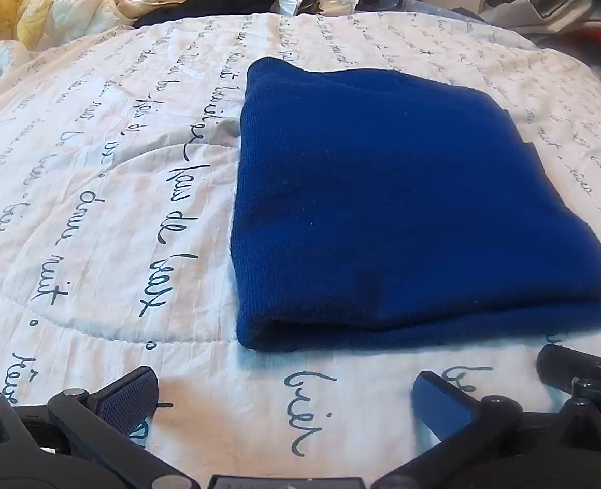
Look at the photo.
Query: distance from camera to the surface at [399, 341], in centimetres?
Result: Roughly 15.4cm.
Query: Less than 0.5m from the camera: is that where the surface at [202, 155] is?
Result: Yes.
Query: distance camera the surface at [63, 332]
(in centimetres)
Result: Roughly 14.9cm.
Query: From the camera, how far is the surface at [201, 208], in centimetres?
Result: Roughly 21.1cm.
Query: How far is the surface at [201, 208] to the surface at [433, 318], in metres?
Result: Roughly 0.135m.
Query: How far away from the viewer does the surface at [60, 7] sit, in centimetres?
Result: Roughly 56.5cm.
